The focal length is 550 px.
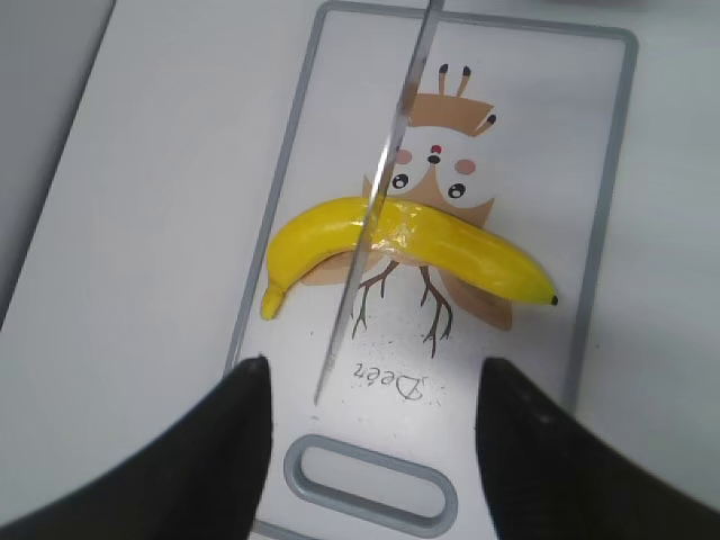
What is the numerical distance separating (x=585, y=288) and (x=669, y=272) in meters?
0.050

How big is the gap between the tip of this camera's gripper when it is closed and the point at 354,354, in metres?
0.245

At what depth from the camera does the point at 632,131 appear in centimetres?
35.4

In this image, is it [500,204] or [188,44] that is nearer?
[500,204]

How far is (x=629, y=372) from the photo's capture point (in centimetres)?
33.5

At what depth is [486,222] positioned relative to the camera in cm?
36.0

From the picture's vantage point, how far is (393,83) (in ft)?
1.275

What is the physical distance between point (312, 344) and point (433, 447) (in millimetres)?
101

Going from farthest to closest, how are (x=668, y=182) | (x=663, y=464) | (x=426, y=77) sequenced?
(x=426, y=77)
(x=668, y=182)
(x=663, y=464)

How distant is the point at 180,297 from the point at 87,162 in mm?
135

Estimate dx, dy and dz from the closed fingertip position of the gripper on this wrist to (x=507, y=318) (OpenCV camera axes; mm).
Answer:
(89, 9, 227)

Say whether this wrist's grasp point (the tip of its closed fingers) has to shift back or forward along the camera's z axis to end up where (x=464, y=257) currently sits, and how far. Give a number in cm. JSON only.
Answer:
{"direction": "forward", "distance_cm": 20.8}

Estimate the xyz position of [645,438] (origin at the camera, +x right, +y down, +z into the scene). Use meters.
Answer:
(0.166, 0.109, 0.328)

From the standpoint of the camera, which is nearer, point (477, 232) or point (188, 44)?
point (477, 232)

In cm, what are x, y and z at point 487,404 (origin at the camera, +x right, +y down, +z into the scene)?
(2.5, 3.0, 10.9)

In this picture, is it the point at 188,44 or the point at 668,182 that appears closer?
the point at 668,182

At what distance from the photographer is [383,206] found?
341 mm

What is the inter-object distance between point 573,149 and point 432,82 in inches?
4.10

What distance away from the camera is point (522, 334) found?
34.4 cm

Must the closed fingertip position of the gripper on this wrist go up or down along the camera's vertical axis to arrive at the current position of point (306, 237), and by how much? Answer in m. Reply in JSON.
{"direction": "up", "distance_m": 0.042}

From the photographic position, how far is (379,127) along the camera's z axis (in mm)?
384

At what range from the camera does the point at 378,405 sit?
35.5 centimetres

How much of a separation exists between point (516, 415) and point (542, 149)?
0.984 ft

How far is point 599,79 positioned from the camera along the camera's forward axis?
0.362m

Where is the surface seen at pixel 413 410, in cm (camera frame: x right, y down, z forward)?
(3.2, 9.9, 35.0)

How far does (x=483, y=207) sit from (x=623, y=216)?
86 mm

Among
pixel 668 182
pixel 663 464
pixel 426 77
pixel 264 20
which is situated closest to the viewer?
pixel 663 464
